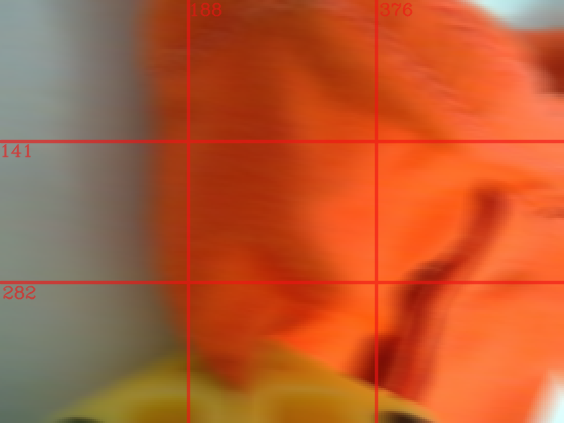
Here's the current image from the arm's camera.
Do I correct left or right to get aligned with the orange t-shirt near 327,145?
right
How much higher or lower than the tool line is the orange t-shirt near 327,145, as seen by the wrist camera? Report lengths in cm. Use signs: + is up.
4.9
